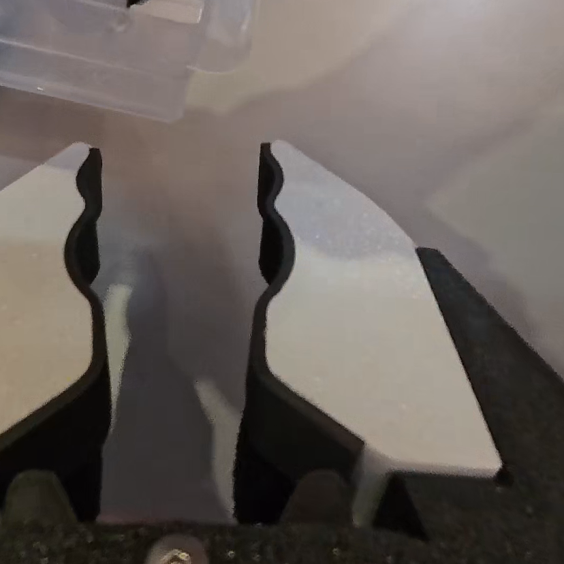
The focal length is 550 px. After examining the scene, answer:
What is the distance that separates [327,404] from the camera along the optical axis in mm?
73

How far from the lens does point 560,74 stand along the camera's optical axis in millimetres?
243

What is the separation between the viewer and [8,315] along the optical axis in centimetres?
7.5

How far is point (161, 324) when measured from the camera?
178 millimetres

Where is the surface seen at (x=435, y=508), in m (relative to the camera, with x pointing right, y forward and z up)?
(0.015, 0.066, -0.022)

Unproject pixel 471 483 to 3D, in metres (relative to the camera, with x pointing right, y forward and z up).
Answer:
(0.019, 0.069, -0.020)

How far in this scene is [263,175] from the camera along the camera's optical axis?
118 mm

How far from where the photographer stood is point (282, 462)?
80 mm

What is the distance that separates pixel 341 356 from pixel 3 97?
0.623 feet

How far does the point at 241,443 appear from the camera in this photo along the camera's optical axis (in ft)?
0.555

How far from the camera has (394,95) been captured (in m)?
0.227

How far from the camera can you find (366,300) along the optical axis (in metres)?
0.087

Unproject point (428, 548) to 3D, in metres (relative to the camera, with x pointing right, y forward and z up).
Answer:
(0.012, 0.059, -0.023)
